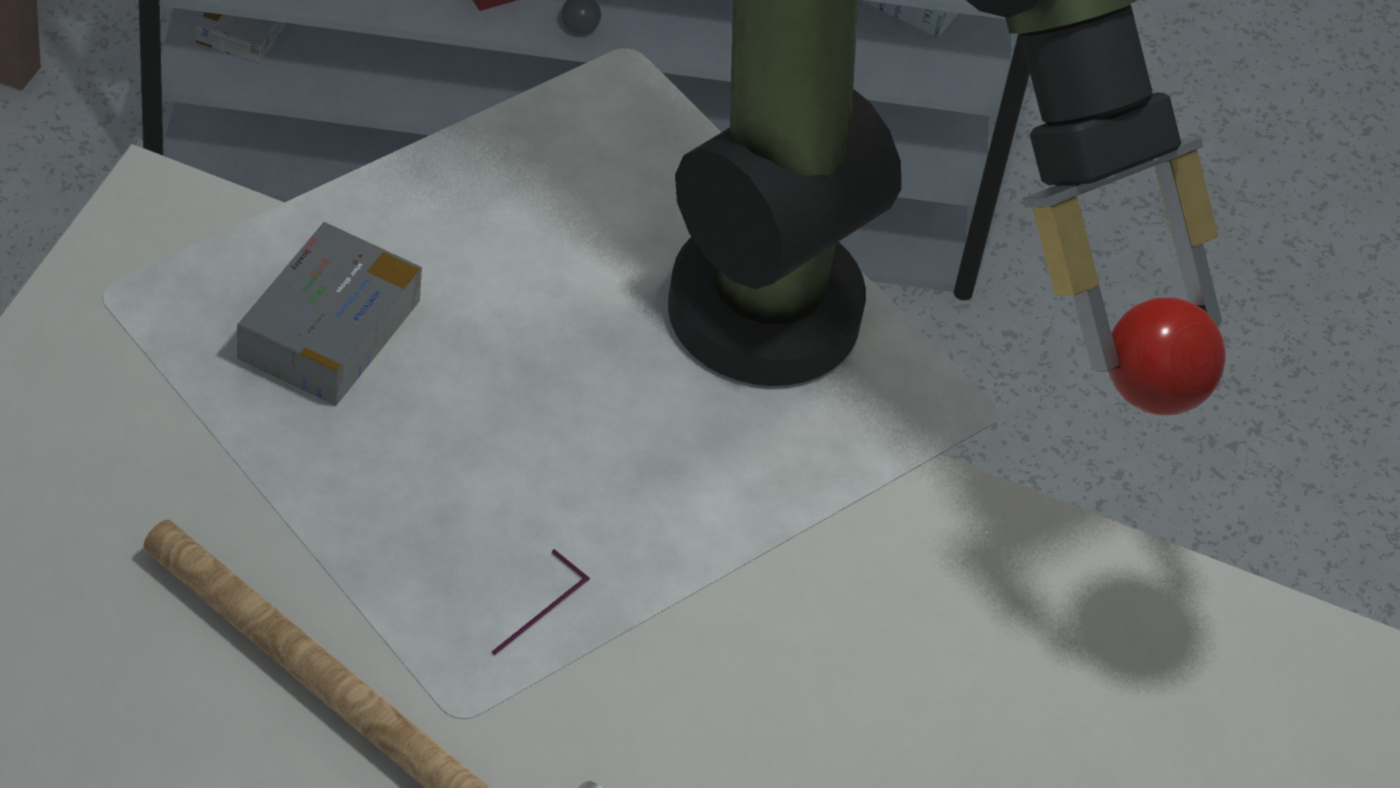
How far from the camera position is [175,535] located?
205.0 cm

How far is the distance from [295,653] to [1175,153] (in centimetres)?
61.0

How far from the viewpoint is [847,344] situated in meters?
2.219

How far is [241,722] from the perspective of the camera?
1.997m

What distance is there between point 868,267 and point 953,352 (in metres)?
0.133

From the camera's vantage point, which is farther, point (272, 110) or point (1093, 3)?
point (272, 110)

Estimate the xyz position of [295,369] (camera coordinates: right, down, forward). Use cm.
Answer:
(-26.5, -1.6, 215.5)

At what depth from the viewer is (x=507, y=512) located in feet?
6.960

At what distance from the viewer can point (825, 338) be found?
7.219ft

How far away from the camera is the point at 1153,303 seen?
6.343 feet

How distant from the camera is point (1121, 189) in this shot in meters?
3.571

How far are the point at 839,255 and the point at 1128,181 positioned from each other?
1387 mm

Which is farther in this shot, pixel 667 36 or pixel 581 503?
pixel 667 36

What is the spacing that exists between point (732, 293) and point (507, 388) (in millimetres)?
163

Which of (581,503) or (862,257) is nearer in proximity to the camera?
(581,503)

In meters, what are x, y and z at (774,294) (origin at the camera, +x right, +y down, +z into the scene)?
(0.049, -0.066, 2.180)

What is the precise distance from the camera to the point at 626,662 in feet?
6.748

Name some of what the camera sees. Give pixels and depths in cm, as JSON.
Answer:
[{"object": "box", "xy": [329, 313], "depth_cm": 216.6}]
